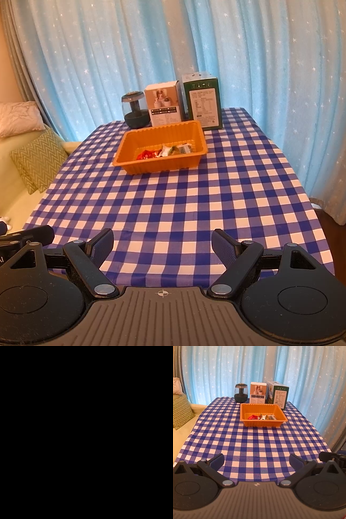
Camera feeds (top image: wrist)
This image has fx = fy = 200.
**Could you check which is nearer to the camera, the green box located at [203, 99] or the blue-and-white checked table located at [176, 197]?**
The blue-and-white checked table

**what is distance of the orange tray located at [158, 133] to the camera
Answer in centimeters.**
71.3 centimeters

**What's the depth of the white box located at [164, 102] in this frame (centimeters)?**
80.3 centimeters

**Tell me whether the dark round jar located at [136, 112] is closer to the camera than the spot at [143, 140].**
No

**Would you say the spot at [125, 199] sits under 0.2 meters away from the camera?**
No

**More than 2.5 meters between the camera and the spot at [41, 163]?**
No

